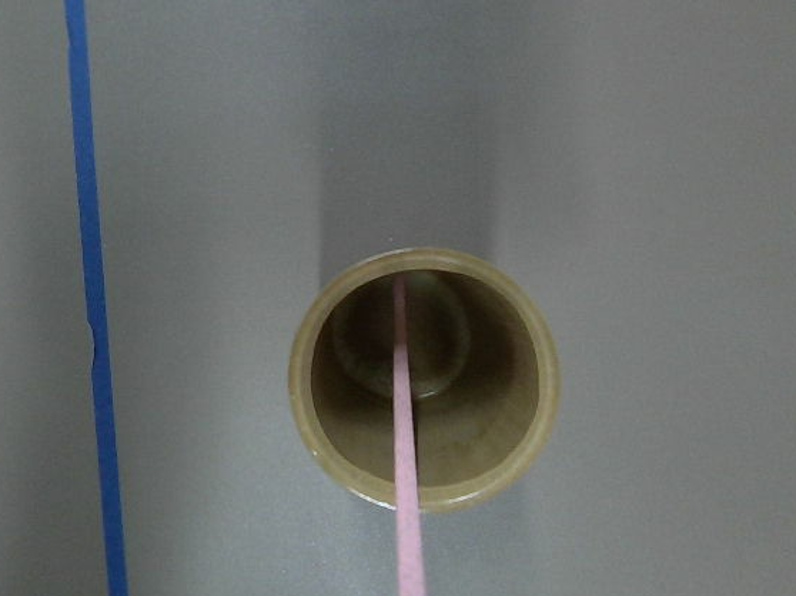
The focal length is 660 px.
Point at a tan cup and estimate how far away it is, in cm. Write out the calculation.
Position in the image: (305, 372)
Edge pixels: (290, 395), (557, 366)
Size in pixels = sqrt((557 - 290)^2 + (395 - 366)^2) = 269 px
True size: about 8.3 cm
Depth = focal length * true size / size in pixels = 660 * 8.3 / 269 = 20.4 cm
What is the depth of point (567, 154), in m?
0.317
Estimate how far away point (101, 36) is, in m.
0.323
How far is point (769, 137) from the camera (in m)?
0.312
